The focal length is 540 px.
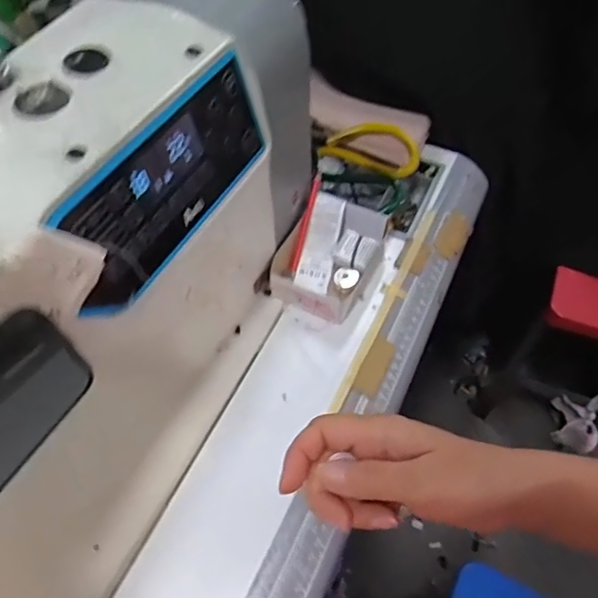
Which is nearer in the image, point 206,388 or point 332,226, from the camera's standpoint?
point 206,388

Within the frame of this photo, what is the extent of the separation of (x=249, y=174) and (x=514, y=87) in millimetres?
789

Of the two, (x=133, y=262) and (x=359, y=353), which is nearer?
(x=133, y=262)

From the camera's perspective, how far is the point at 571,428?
97.5cm

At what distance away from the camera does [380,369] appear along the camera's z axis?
0.440 meters

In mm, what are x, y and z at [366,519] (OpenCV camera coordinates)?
(38, 124, 304)

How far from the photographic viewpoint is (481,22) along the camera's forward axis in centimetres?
96.1

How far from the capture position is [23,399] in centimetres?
24.6

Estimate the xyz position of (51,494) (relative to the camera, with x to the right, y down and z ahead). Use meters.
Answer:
(-0.166, 0.131, 0.364)

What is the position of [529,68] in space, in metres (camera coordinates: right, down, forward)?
(0.393, -0.394, 0.924)

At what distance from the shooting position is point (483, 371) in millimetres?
1241

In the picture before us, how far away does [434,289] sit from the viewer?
1.603 ft

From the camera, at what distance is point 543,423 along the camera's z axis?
116.7 cm

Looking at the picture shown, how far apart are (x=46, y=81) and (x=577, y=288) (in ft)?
2.520

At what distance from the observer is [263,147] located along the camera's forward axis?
353 mm

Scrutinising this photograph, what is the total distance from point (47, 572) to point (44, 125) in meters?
0.278

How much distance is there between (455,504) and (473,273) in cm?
91.0

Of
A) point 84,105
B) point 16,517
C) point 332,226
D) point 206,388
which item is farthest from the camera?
point 332,226

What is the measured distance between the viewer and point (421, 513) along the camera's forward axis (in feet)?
0.929

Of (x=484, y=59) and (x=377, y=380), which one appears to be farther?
(x=484, y=59)

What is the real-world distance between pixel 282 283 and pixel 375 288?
0.284ft

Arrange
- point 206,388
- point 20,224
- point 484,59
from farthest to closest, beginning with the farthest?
point 484,59 → point 206,388 → point 20,224

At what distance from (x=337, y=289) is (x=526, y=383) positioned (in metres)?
0.842
